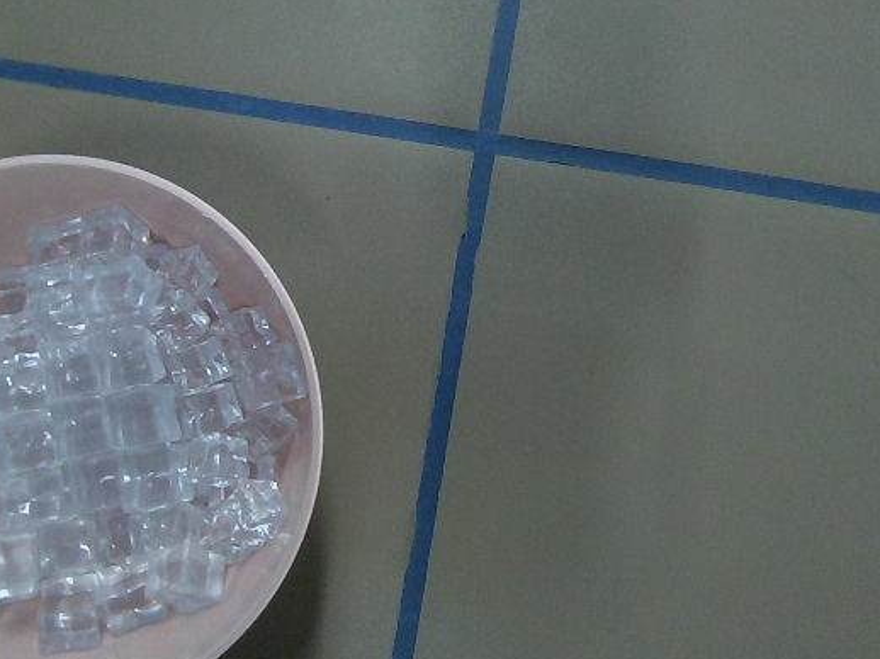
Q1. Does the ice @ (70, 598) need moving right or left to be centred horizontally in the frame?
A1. right

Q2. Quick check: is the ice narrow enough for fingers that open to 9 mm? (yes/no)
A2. No

